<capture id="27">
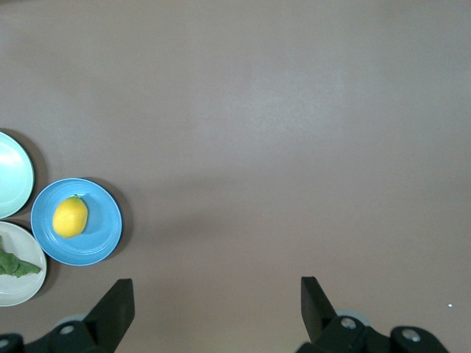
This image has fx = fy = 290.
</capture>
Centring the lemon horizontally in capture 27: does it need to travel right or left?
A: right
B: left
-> A
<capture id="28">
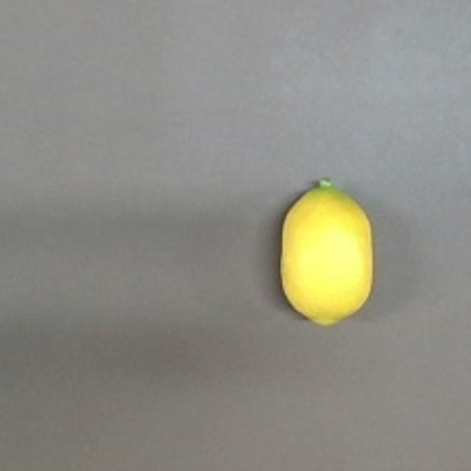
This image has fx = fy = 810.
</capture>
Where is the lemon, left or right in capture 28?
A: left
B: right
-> B
